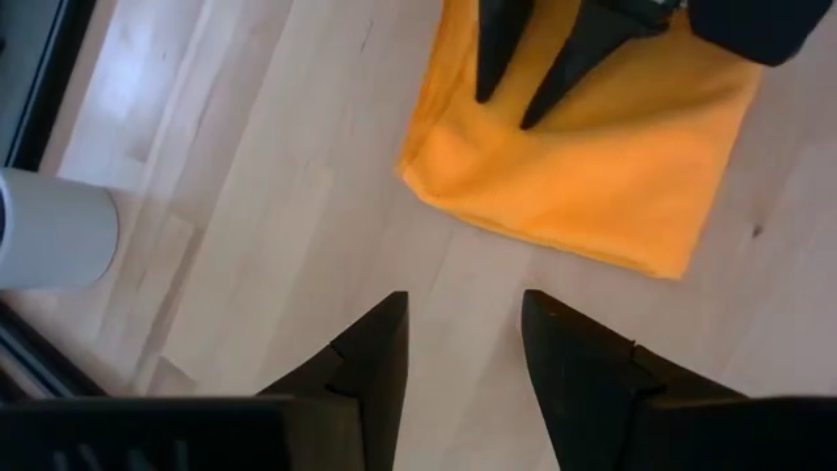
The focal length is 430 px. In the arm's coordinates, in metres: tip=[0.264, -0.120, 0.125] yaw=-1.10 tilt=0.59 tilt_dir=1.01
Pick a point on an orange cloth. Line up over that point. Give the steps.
Orange cloth: pixel (591, 185)
Where the gripper would land: (520, 308)
Offset right in the image ≈ 0.041 m
Offset up in the image ≈ 0.065 m
Image right, in the arm's axes = (cos(yaw), sin(yaw)) = (cos(-1.10), sin(-1.10)) = (0.454, -0.891)
Image up, in the arm's axes = (-sin(yaw), cos(yaw)) = (0.891, 0.454)
Move = offset right · image right + offset up · image up = 0.041 · (0.454, -0.891) + 0.065 · (0.891, 0.454) = (0.077, -0.007) m
Goal = tip + move = (0.264, -0.120) + (0.077, -0.007) = (0.341, -0.127) m
Length of the move = √(0.077² + (-0.007)²) = 0.077 m
Lined up before moving (within 0.02 m)? 0.077 ≥ 0.02, so no
